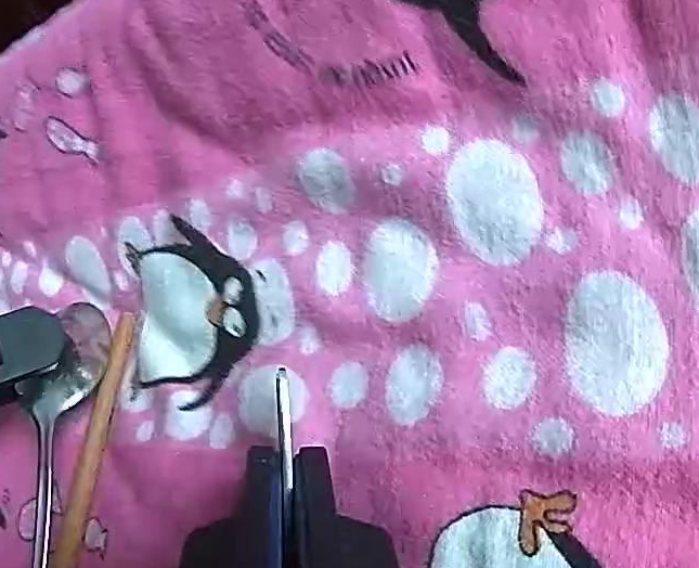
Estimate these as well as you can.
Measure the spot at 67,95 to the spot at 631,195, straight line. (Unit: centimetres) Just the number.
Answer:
16.6
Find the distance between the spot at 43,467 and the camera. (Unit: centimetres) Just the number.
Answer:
17.9
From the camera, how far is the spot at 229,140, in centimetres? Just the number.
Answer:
16.3
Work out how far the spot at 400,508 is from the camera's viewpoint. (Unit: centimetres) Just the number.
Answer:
11.6
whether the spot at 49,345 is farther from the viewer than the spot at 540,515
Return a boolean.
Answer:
true
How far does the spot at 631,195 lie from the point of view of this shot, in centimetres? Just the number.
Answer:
11.1
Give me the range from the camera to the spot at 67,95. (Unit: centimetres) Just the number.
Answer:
19.2
